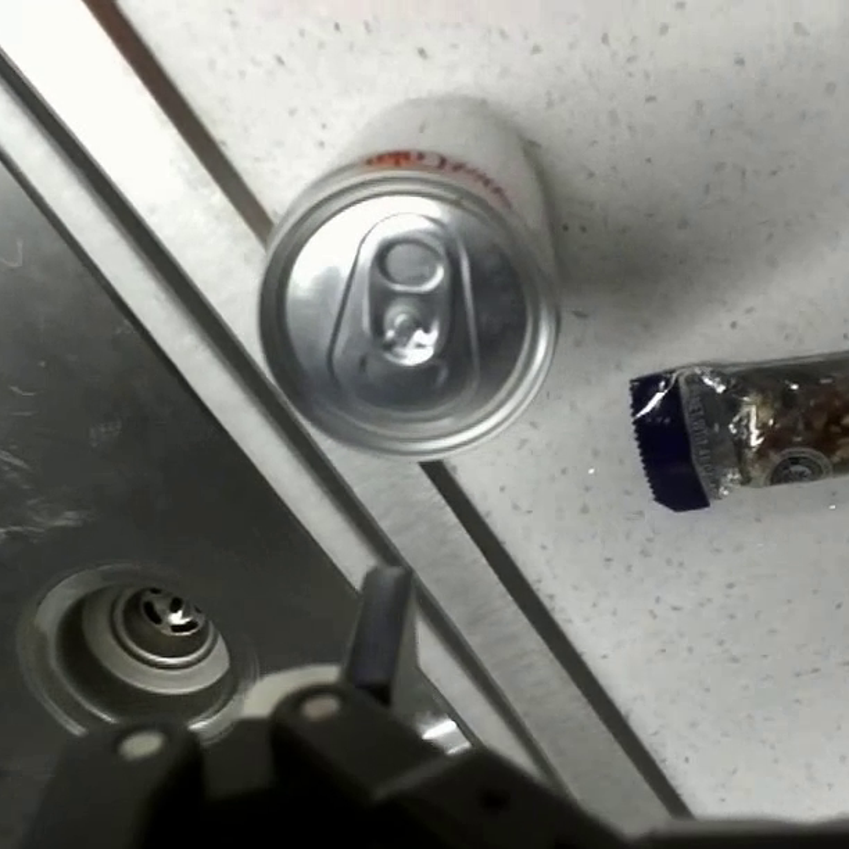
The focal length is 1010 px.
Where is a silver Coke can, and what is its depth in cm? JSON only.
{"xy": [411, 310], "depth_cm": 18.1}
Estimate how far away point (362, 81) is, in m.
0.262
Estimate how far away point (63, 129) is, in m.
0.268
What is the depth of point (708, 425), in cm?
29.3
